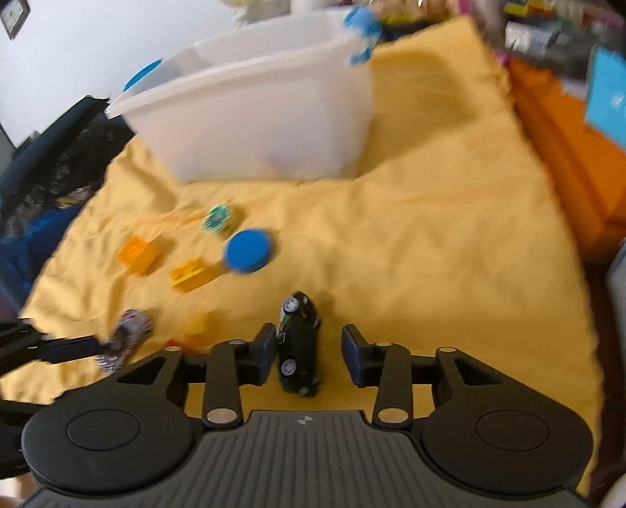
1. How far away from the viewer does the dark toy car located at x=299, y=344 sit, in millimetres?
About 133 millimetres.
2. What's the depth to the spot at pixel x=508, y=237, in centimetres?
That's 18 centimetres.
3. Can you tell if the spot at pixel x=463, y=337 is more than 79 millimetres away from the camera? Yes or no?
yes
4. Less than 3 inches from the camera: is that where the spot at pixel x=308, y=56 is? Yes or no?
no
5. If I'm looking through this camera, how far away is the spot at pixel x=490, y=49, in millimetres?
268 millimetres.
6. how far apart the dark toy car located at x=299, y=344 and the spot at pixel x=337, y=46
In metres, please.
Looks like 0.17 metres.
